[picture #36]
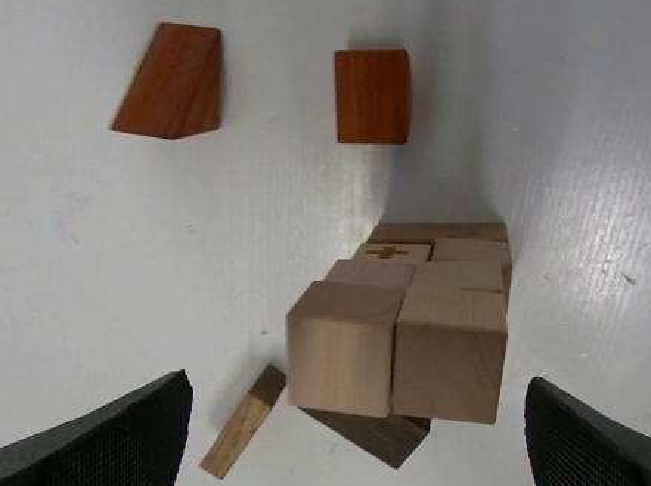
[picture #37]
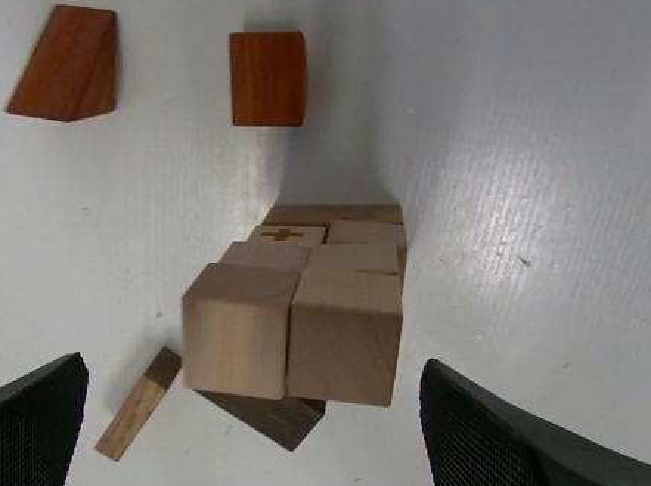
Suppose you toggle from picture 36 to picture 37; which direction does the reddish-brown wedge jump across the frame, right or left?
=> Left.
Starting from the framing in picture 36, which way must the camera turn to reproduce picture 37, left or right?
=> Right.
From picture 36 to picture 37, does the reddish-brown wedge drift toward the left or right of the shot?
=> Left.
